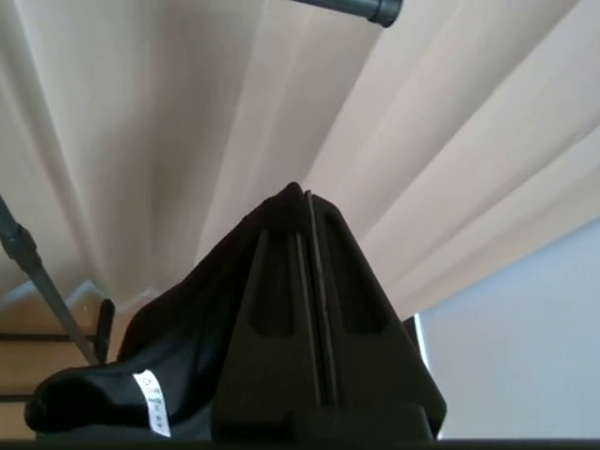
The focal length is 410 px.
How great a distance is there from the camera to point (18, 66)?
544 mm

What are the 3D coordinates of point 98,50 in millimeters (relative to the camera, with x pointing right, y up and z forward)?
(-260, 225, 508)

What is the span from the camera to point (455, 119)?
636mm

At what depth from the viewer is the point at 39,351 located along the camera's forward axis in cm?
113.7

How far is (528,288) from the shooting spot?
104.2 cm

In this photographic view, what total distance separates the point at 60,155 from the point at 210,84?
0.859 ft

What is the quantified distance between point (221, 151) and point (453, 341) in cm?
98.7

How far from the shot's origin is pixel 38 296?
1212 mm

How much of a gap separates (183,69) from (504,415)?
1105 millimetres

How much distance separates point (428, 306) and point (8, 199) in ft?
3.960

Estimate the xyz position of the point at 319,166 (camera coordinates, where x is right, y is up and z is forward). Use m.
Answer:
(0.033, 0.102, 0.726)

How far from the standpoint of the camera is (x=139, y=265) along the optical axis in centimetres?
111.3

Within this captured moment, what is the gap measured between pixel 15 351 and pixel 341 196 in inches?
41.08

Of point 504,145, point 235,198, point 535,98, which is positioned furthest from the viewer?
point 235,198

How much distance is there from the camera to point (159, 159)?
0.745 metres

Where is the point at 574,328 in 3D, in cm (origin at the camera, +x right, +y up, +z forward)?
(59.6, -22.5, 92.6)

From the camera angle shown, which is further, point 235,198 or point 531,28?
point 235,198

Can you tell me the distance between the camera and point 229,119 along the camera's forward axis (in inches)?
23.01

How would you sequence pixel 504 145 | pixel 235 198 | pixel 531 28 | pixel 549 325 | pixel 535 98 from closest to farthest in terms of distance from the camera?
pixel 531 28, pixel 535 98, pixel 504 145, pixel 235 198, pixel 549 325

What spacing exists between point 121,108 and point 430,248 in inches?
29.43

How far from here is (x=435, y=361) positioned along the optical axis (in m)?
1.348

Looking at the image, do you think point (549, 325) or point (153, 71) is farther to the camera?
point (549, 325)

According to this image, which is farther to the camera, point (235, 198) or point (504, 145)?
point (235, 198)
